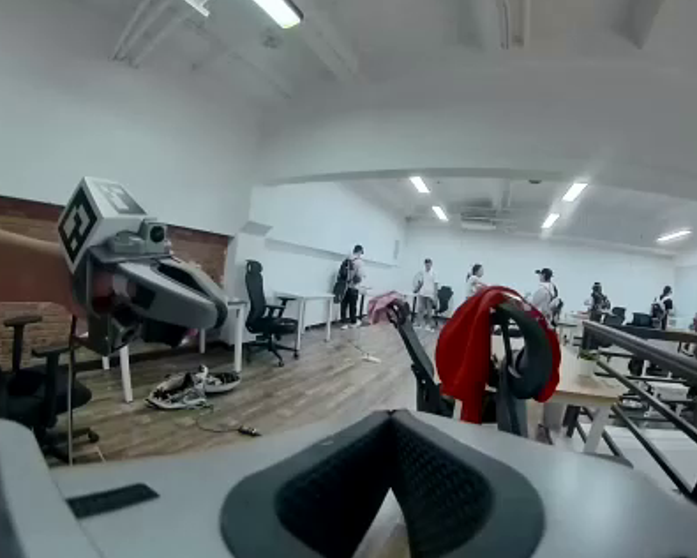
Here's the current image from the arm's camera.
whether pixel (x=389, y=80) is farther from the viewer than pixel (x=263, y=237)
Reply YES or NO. NO
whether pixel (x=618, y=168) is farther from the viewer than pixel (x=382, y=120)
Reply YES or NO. NO
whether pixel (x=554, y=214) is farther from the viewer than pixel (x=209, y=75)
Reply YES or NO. YES
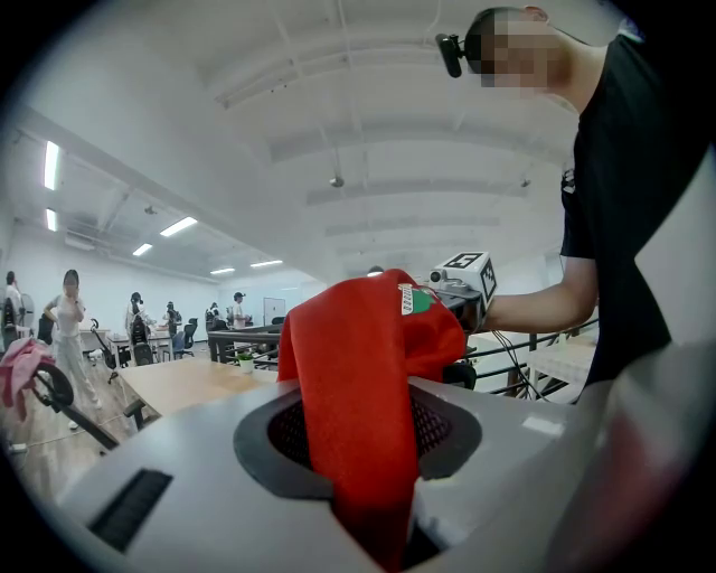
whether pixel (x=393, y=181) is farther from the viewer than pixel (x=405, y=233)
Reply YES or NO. NO
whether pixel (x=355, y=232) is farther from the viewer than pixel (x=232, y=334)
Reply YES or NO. YES
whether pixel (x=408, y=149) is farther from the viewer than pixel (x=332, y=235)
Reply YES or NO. NO
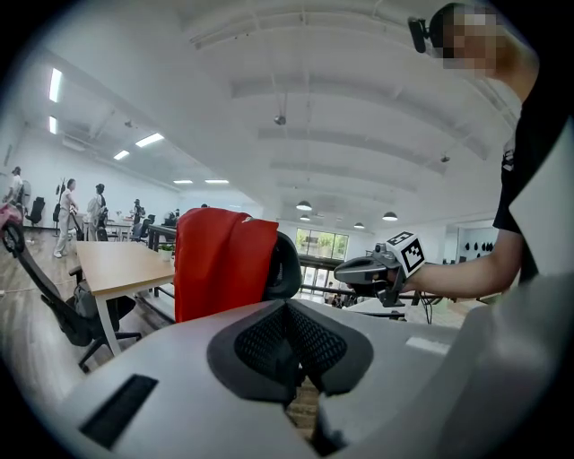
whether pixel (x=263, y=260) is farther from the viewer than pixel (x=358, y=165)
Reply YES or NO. NO
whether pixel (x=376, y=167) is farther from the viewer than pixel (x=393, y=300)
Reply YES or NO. YES
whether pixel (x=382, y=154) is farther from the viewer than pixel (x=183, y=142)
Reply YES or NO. YES
